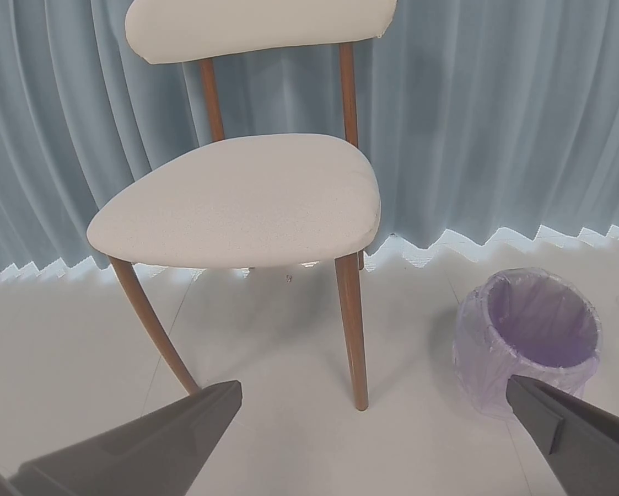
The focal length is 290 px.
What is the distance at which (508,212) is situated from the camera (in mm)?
764

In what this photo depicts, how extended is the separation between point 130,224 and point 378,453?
59.3cm

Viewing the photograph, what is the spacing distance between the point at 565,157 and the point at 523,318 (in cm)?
56.5

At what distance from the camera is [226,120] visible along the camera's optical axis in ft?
2.181

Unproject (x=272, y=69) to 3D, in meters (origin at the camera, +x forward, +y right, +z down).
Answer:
(0.588, -0.097, -0.399)

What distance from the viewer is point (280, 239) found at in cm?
28.0

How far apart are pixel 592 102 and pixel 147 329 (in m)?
1.201

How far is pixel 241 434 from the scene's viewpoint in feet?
1.930

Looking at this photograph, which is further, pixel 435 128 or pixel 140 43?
pixel 435 128

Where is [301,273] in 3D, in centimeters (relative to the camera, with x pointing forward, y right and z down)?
(97.3, -2.9, 8.7)

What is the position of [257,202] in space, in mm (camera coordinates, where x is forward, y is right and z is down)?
(337, -61, -53)

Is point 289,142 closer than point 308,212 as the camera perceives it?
No

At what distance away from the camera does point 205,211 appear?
0.337m

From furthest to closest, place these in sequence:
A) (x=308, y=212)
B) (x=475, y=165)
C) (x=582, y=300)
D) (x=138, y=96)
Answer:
(x=475, y=165) > (x=138, y=96) > (x=582, y=300) > (x=308, y=212)

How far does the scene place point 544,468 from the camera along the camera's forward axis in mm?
356

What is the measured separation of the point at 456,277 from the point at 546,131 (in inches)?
20.94

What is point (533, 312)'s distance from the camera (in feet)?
1.602

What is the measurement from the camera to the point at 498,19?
0.471 metres

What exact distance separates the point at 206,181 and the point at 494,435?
718 mm

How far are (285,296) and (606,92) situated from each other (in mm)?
1169

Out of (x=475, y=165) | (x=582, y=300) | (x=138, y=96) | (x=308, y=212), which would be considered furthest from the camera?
(x=475, y=165)

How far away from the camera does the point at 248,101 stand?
0.671 m

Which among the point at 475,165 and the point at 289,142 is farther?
the point at 475,165
